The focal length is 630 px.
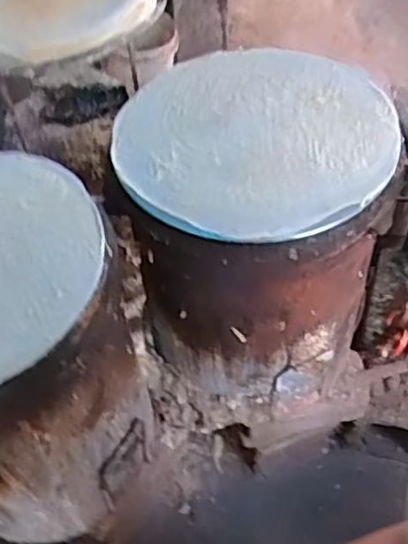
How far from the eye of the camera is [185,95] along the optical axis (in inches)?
36.92

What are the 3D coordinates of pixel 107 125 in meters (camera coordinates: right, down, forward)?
(-0.181, -0.267, 1.214)

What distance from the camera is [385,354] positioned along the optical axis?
1.184 m

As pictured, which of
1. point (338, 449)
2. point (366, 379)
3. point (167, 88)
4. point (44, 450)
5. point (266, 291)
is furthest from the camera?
point (338, 449)

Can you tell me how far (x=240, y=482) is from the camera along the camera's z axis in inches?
54.81

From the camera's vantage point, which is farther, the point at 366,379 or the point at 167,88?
the point at 366,379

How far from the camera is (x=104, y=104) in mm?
1288

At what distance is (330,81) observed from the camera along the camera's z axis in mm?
956

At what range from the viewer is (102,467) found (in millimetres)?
886

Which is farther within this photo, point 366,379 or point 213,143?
point 366,379

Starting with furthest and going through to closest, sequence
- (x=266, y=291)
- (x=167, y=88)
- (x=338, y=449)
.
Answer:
(x=338, y=449) → (x=167, y=88) → (x=266, y=291)

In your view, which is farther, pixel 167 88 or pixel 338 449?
pixel 338 449

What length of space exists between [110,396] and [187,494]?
660 mm

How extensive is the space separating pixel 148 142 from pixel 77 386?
1.125 feet

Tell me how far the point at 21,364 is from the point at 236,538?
0.946 metres

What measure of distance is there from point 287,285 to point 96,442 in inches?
13.10

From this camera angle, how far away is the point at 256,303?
0.854 m

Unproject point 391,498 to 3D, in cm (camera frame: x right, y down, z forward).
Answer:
(43.6, 53.0, 142.8)

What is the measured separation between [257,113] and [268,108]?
0.060 feet

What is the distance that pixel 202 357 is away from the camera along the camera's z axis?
3.270 ft

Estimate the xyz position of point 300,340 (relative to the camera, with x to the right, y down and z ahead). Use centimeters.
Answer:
(14.5, 10.6, 94.7)

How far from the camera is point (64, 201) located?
2.542 ft

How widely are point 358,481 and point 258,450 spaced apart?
0.312 m
